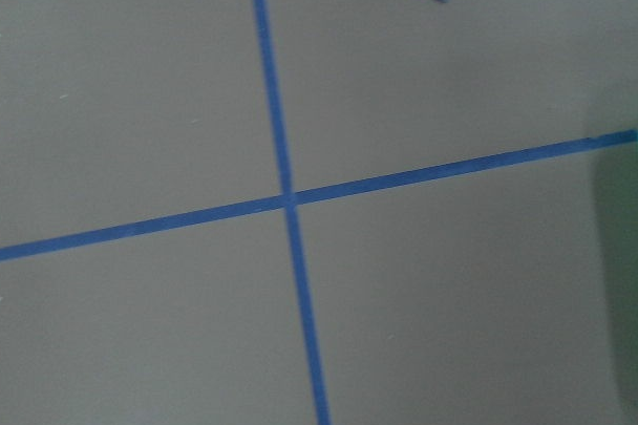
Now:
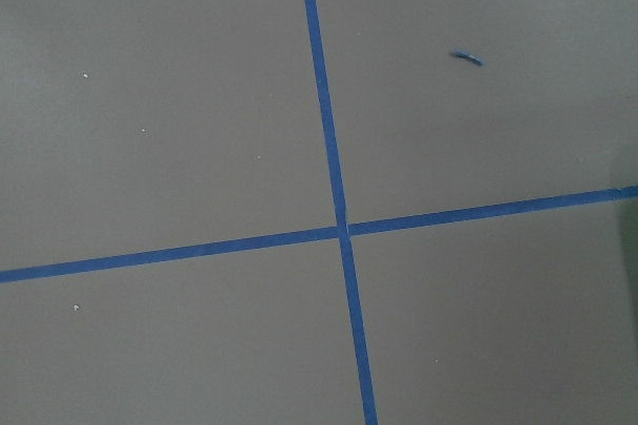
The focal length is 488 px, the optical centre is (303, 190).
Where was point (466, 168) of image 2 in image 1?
[423, 122]
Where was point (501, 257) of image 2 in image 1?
[464, 220]
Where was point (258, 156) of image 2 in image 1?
[189, 121]
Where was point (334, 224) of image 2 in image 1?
[278, 192]
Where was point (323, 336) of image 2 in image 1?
[271, 316]
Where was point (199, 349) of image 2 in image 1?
[137, 338]
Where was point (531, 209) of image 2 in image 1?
[497, 165]
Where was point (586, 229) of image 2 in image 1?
[558, 184]
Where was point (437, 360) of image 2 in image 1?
[396, 335]
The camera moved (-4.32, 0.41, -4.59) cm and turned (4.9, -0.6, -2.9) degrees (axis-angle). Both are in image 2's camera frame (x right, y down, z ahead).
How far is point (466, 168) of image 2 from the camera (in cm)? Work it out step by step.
Match in image 1: (423, 122)
Lens distortion: small
Corrected for the turn = (423, 122) rotated by (-4.9, 0.6, 2.9) degrees = (430, 170)
Disparity in x = 430 − 466 = -36 px
Pixels from centre = 430 − 303 = 127 px
Depth = (focal length × move right − pixels from centre × move ahead) / disparity = (488 × (-4.32) − 127 × (-4.59)) / (-36) = (-2108.16 − (-582.93)) / (-36) = -1525.23 / (-36) = 42.4 cm
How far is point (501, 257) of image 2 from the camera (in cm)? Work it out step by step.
Match in image 1: (464, 220)
Lens distortion: small
Corrected for the turn = (464, 220) rotated by (-4.9, 0.6, 2.9) degrees = (468, 271)
Disparity in x = 468 − 501 = -33 px
Pixels from centre = 468 − 303 = 165 px
Depth = (focal length × move right − pixels from centre × move ahead) / disparity = (488 × (-4.32) − 165 × (-4.59)) / (-33) = (-2108.16 − (-757.35)) / (-33) = -1350.81 / (-33) = 40.9 cm
